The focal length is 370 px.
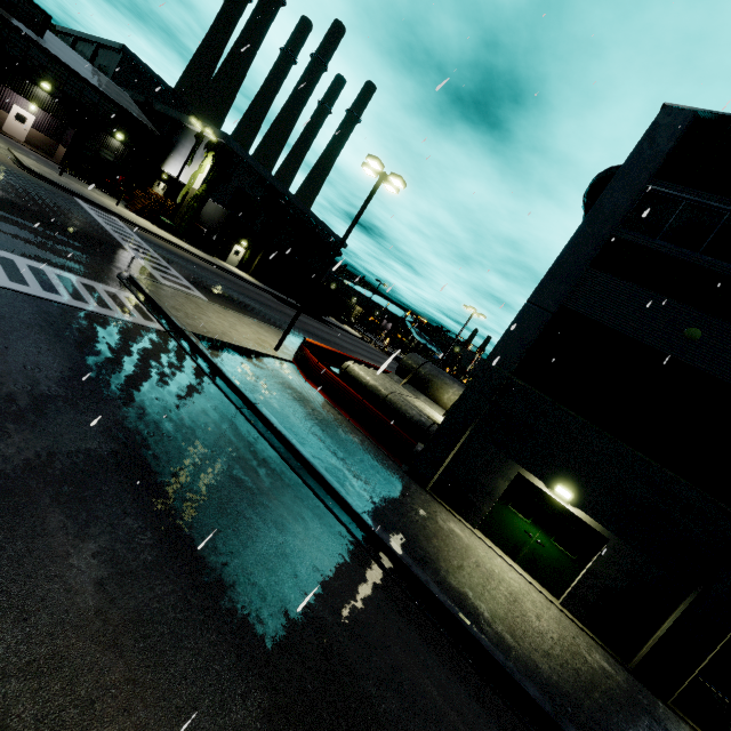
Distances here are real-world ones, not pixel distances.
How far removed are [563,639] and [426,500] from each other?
4.92 m

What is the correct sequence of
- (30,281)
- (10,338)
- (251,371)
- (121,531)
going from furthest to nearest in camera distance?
(251,371) > (30,281) > (10,338) > (121,531)

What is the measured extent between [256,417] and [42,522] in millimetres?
6130

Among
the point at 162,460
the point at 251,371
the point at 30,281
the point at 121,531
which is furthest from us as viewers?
the point at 251,371

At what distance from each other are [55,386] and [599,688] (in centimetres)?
1349

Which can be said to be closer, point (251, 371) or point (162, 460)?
point (162, 460)

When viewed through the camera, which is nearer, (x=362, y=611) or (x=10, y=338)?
(x=362, y=611)

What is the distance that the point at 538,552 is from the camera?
11664mm

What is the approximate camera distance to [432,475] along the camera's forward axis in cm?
1324

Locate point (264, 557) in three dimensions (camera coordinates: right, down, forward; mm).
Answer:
(-1687, 3213, 6102)

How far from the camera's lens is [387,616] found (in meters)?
6.58

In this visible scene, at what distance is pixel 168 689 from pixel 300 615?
6.86 ft

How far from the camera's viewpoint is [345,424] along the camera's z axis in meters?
14.7

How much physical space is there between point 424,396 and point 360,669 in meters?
16.8

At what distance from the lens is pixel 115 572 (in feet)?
14.7

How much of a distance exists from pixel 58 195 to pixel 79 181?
13.4 meters

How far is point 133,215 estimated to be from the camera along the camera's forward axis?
1250 inches

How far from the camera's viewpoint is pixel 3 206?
14461mm

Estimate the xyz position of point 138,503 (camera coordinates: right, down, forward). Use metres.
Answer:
(-3.48, 2.11, 5.61)

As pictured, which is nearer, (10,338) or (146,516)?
(146,516)

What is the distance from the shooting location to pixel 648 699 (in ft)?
30.0

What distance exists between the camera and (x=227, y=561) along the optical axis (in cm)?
561

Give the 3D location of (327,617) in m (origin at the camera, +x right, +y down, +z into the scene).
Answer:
(-0.60, 3.97, 5.77)
